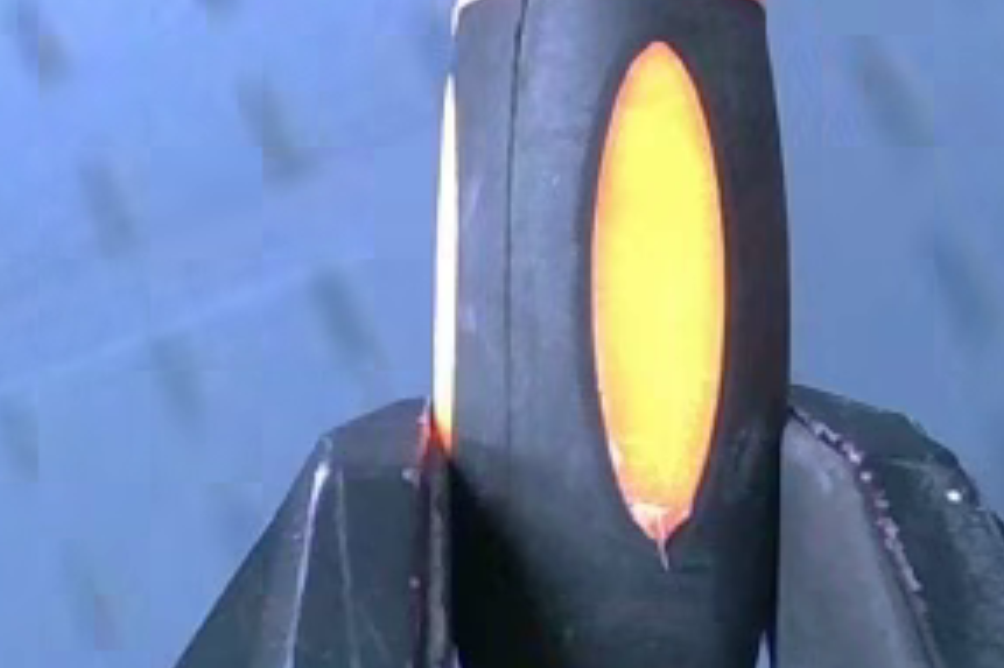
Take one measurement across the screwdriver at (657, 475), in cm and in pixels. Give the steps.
Physical size ≈ 2.0 cm
Edges: (453, 470), (775, 479)
Apparent size = √((775 − 453)² + (479 − 470)²) = 322 px
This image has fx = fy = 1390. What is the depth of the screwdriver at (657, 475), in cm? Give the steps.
Depth = focal length × physical size ÷ apparent size = 1390 × 2.0 ÷ 322 = 8.6 cm
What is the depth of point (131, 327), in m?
0.185
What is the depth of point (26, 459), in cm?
18.9
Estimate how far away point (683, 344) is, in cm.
8.6
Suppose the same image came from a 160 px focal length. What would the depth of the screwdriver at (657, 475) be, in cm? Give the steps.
Depth = focal length × physical size ÷ apparent size = 160 × 2.0 ÷ 322 = 1.0 cm
